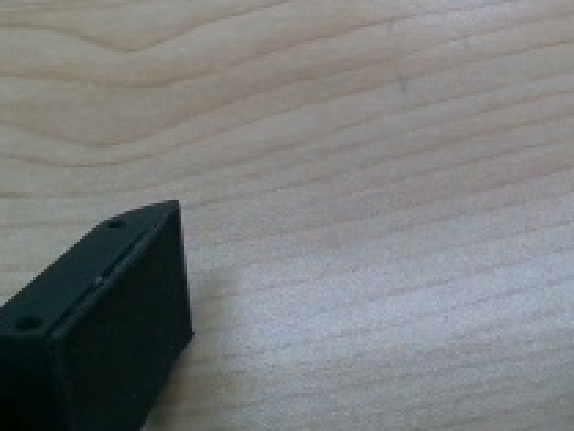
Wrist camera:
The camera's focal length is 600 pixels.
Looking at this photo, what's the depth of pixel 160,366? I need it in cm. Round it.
9 cm
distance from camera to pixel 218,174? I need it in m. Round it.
0.12 m
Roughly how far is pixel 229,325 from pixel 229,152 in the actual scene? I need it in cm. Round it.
4 cm
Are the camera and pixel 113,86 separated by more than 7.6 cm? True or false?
True
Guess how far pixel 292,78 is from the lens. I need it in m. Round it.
0.13 m
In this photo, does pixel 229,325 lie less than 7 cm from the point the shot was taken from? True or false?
False
